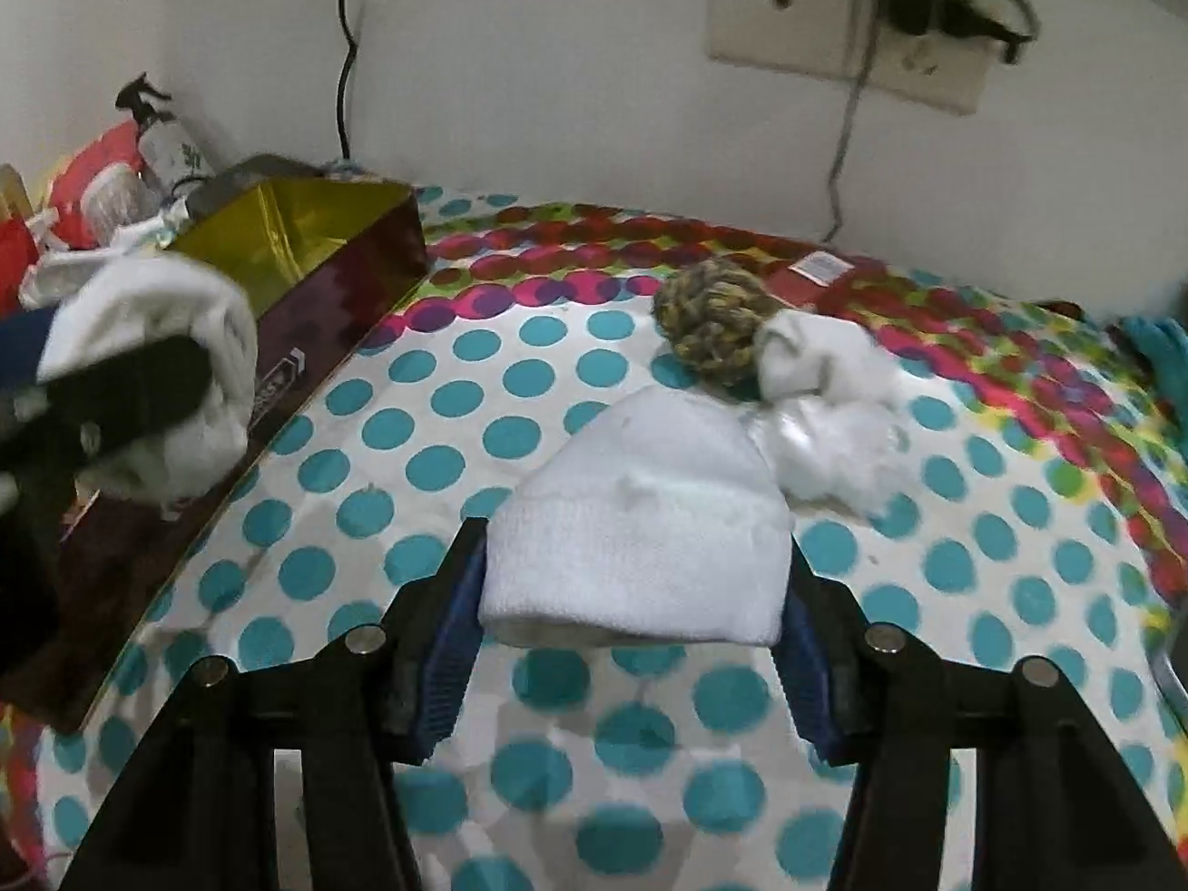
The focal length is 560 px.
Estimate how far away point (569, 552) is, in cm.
8.2
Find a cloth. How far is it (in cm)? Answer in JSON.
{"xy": [658, 523], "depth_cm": 8.2}
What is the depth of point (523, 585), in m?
0.080
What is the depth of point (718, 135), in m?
0.332
